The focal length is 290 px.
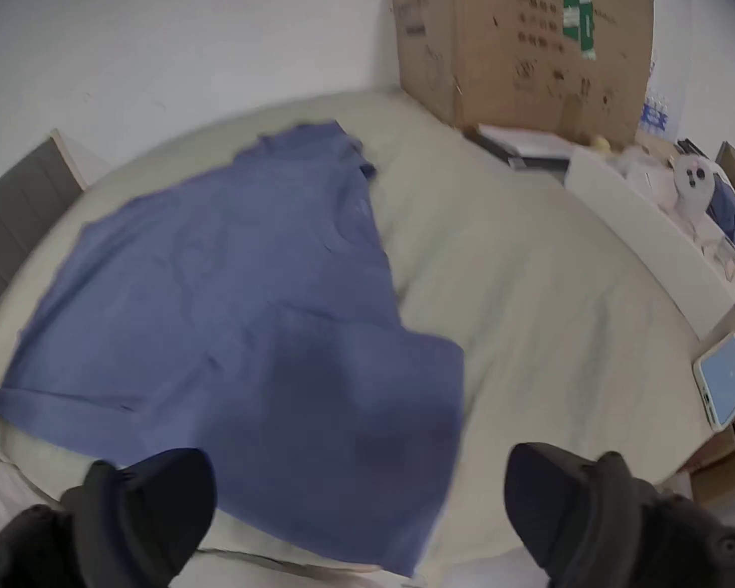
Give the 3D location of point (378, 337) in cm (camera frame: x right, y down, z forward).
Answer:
(0.9, 3.3, 21.5)

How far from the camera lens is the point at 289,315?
9.25 inches

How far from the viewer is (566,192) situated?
0.33m

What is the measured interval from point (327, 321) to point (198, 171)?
485mm

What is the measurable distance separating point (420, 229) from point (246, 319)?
0.19m

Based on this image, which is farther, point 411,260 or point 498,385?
point 411,260

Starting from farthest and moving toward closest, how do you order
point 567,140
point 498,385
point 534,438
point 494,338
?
point 567,140 > point 494,338 > point 498,385 > point 534,438

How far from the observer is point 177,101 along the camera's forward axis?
0.79 metres

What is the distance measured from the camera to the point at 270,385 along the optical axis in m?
0.20

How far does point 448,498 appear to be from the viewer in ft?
0.42

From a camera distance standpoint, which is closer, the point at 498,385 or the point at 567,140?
the point at 498,385

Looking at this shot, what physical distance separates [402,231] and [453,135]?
32.4 cm

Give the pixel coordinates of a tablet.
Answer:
(723, 386)

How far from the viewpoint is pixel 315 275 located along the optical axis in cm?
24.5

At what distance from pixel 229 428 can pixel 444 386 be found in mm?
155

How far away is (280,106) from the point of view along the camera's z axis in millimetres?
815

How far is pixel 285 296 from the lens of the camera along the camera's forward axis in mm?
249

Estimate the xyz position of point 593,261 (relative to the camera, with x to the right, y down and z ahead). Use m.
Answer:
(0.236, -0.039, 0.238)
